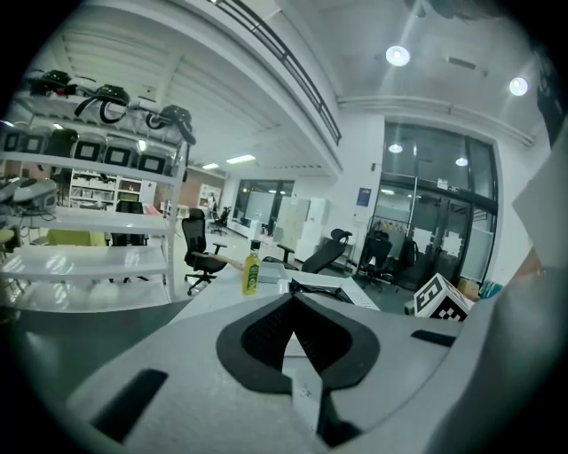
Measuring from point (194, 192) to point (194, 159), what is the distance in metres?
1.295

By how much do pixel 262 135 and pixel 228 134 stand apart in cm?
92.3

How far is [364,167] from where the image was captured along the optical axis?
303.6 cm

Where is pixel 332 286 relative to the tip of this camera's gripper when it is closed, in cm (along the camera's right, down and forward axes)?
(15.3, 17.1, 36.1)

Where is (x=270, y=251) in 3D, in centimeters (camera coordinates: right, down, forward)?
(-59.1, 72.8, 401.3)

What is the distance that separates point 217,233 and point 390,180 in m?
5.830

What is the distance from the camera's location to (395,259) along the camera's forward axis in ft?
8.647

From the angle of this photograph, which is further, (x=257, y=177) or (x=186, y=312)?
(x=257, y=177)

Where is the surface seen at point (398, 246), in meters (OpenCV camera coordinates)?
(2.555, 0.436, 2.633)

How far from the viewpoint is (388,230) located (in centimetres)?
270.5

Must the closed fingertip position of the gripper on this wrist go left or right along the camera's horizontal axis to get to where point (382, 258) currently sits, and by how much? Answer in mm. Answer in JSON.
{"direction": "right", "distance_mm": 1761}

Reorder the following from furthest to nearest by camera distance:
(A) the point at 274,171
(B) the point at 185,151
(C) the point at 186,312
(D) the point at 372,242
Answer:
(A) the point at 274,171 > (D) the point at 372,242 > (B) the point at 185,151 > (C) the point at 186,312

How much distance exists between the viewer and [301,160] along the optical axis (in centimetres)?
355.9

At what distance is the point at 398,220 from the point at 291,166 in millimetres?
3414

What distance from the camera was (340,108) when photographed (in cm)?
324.8

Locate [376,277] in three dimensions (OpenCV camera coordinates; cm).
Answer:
(201.7, 115.5, 270.5)

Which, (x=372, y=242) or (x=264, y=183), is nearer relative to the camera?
(x=372, y=242)

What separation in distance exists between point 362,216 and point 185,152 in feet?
11.166

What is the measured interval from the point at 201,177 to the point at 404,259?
23.075 feet

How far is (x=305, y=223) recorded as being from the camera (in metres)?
3.373

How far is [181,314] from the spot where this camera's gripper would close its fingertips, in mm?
383

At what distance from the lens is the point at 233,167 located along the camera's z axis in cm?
454.5

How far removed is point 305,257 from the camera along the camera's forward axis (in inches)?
128.90

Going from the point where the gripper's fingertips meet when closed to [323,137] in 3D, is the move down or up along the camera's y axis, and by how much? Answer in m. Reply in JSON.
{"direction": "up", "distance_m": 1.729}

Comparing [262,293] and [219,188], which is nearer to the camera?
[262,293]

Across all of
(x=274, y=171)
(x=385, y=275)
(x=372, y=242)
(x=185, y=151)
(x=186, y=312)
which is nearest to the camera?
(x=186, y=312)

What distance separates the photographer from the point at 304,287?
41.6 cm
